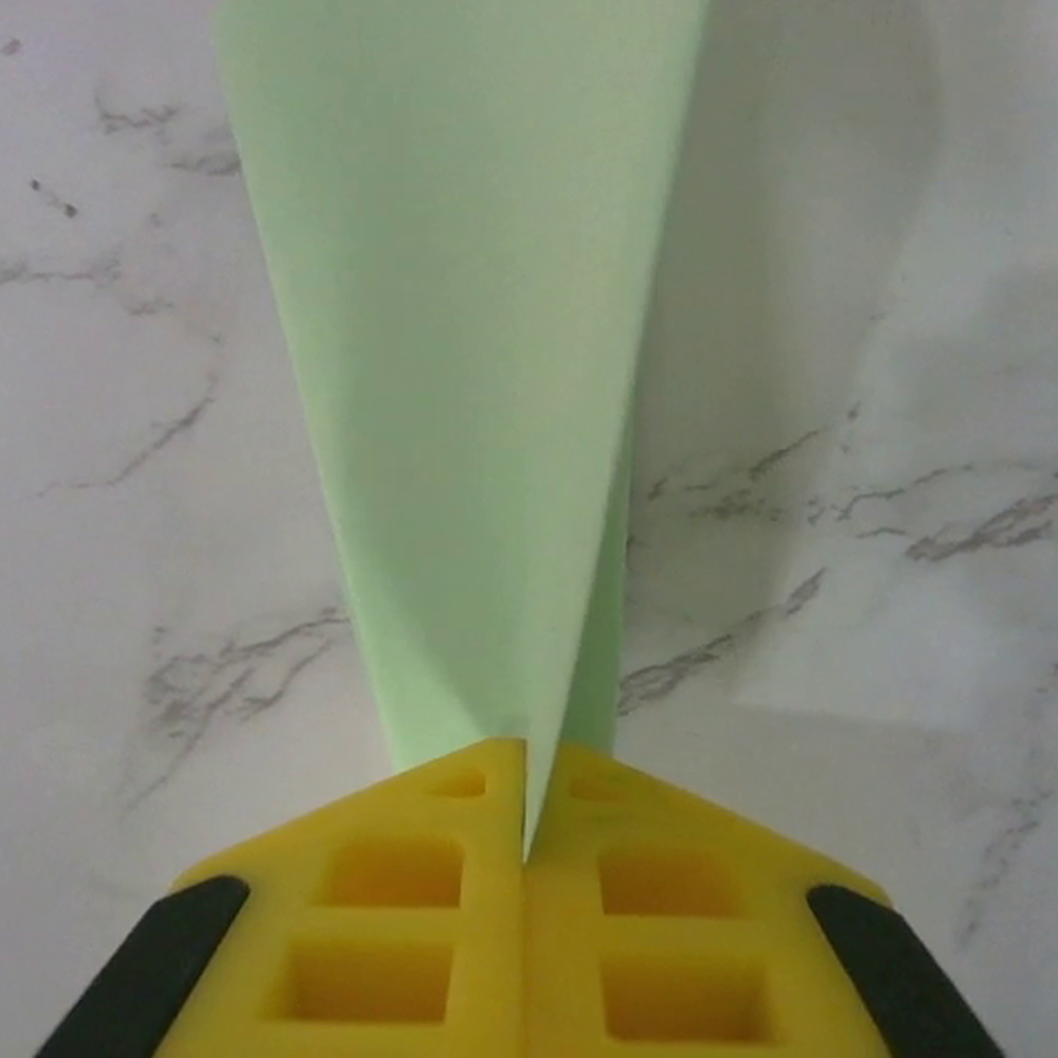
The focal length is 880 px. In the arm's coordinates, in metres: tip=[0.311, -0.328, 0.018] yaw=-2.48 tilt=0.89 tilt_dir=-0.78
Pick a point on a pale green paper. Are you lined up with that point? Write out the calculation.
Pale green paper: pixel (459, 146)
Going straight down, the gripper lands at: (536, 794)
Offset right in the image ≈ -0.011 m
Offset up in the image ≈ 0.095 m
Image right, in the arm's axes = (cos(yaw), sin(yaw)) = (cos(-2.48), sin(-2.48)) = (-0.789, -0.614)
Image up, in the arm's axes = (-sin(yaw), cos(yaw)) = (0.614, -0.789)
Move = offset right × image right + offset up × image up = -0.011 × (-0.789, -0.614) + 0.095 × (0.614, -0.789) = (0.067, -0.068) m
Goal = tip + move = (0.311, -0.328) + (0.067, -0.068) = (0.378, -0.396) m
Length of the move = √(0.067² + (-0.068)²) = 0.095 m
Lined up (within 0.02 m)? 0.095 ≥ 0.02, so no
